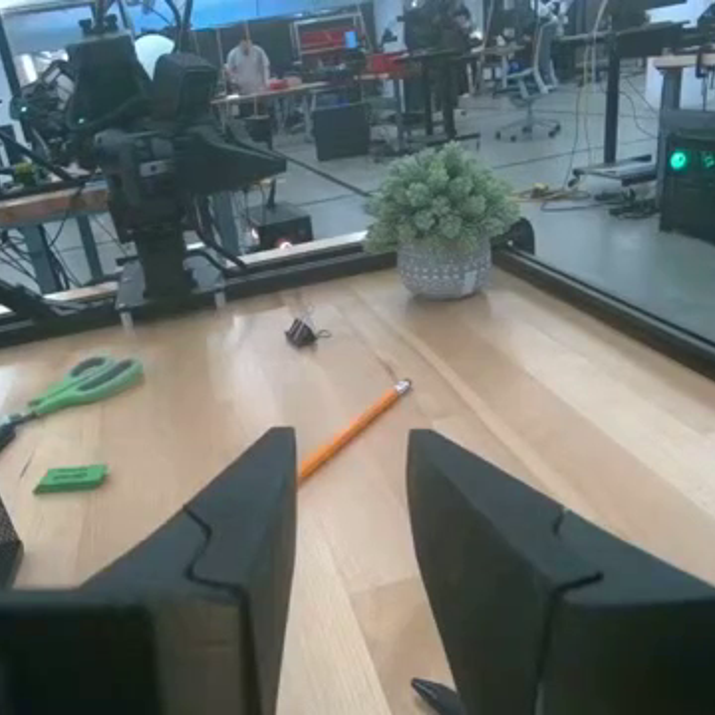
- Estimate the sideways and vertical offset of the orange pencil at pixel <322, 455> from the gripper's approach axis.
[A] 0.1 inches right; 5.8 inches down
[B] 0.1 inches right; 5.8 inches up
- A
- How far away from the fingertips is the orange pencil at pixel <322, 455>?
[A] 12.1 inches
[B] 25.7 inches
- A
